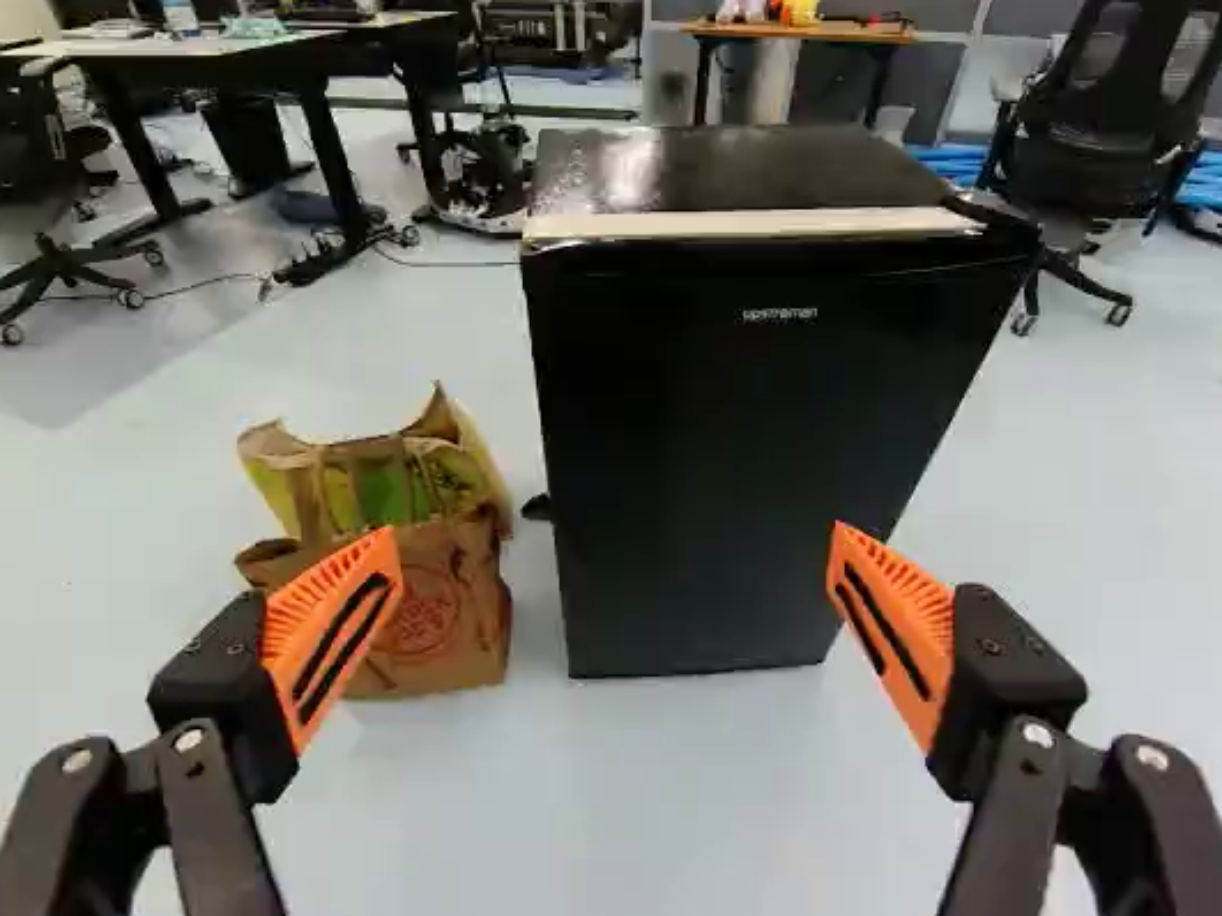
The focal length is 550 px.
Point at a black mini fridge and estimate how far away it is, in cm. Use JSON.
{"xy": [772, 445], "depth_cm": 61.6}
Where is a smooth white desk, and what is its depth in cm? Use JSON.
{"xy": [337, 35], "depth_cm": 165.7}
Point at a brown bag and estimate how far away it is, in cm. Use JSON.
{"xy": [438, 640], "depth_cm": 91.1}
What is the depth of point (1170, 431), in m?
1.46
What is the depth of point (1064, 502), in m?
1.28
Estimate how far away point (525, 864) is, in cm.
77.6
